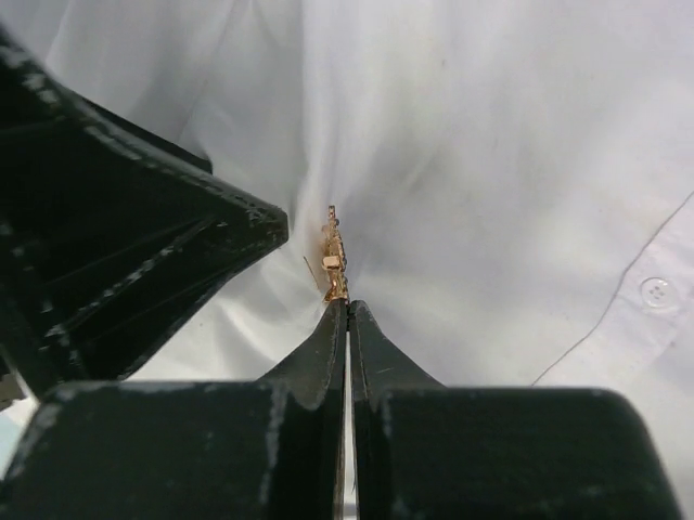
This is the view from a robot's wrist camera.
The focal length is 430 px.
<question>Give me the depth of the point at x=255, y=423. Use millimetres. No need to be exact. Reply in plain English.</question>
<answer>Around 33 millimetres.</answer>
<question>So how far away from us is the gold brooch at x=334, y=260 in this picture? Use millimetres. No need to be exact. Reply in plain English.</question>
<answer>Close to 145 millimetres.</answer>
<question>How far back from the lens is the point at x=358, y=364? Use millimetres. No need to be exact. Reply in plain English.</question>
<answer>90 millimetres, roughly.</answer>
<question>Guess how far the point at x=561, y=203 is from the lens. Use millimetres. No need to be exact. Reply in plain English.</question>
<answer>Depth: 166 millimetres.</answer>
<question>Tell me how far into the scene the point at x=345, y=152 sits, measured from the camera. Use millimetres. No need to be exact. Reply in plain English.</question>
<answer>Roughly 168 millimetres from the viewpoint.</answer>
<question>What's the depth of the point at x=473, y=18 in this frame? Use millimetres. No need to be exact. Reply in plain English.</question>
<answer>I'd say 160 millimetres.</answer>
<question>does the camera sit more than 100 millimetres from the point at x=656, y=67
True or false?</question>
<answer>true</answer>
